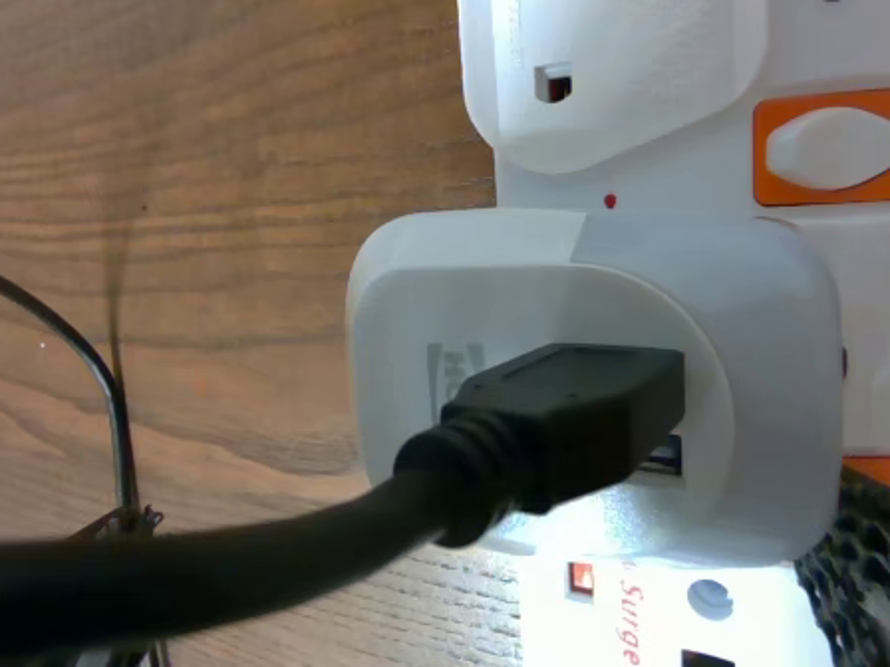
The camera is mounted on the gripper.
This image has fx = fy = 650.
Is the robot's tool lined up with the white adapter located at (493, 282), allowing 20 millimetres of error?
Nope
